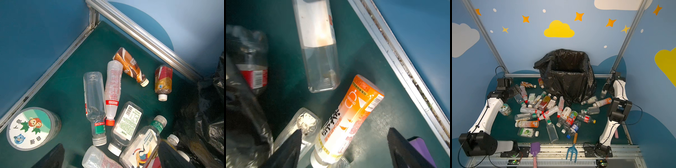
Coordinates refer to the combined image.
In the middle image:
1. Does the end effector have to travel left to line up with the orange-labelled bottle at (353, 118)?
no
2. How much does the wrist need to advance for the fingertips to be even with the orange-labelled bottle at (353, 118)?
61 millimetres
